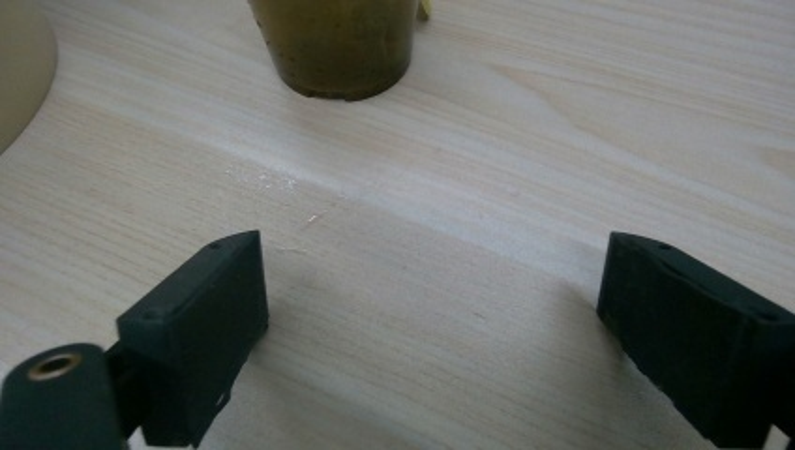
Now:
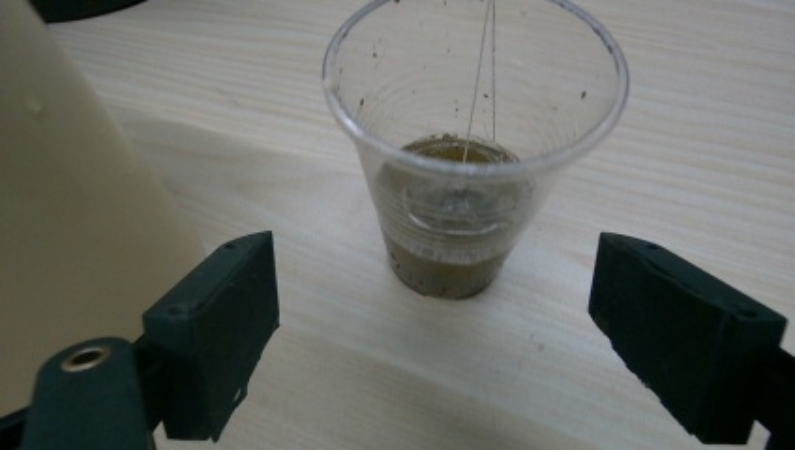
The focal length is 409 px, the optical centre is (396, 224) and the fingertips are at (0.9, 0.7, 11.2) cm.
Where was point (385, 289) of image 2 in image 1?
[263, 90]
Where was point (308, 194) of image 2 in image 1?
[193, 2]
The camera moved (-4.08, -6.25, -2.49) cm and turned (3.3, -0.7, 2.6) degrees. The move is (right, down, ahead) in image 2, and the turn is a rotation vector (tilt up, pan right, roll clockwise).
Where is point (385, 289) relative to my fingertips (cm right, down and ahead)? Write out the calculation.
Same point in image 1: (263, 90)
Lens distortion: small
With the camera's turn undone = (263, 90) rotated by (-3.3, 0.7, -2.6) degrees = (265, 122)
Shift in y = 122 - 289 = -167 px
Pixels from centre = 122 - 224 = -102 px
Depth = (focal length * move down - pixels from centre * move ahead) / shift = (409 * (-6.25) - (-102) * (-2.49)) / (-167) = (-2556.25 - 253.98) / (-167) = -2810.23 / (-167) = 16.8 cm
Right of the camera = (x - centre x) * depth / focal length = (385 - 396) * 16.8 / 409 = -0.5 cm
Down from the camera = (y - centre y) * depth / focal length = (289 - 224) * 16.8 / 409 = 2.7 cm
Offset = (right, down, depth) - fingertips = (-0.5, 2.7, 16.8) - (0.9, 0.7, 11.2) = (-1.4, 2.0, 5.6) cm
Would closing now pinch that exact spot? no
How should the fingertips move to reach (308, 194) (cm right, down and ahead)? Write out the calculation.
Same point in image 1: (193, 2)
Lens distortion: small
With the camera's turn undone = (193, 2) rotated by (-3.3, 0.7, -2.6) degrees = (196, 42)
Shift in y = 42 - 194 = -152 px
Pixels from centre = 42 - 224 = -182 px
Depth = (focal length * move down - pixels from centre * move ahead) / shift = (409 * (-6.25) - (-182) * (-2.49)) / (-152) = (-2556.25 - 453.18) / (-152) = -3009.43 / (-152) = 19.8 cm
Right of the camera = (x - centre x) * depth / focal length = (308 - 396) * 19.8 / 409 = -4.3 cm
Down from the camera = (y - centre y) * depth / focal length = (194 - 224) * 19.8 / 409 = -1.5 cm
Offset = (right, down, depth) - fingertips = (-4.3, -1.5, 19.8) - (0.9, 0.7, 11.2) = (-5.2, -2.2, 8.6) cm
Would closing now pinch that exact spot? no
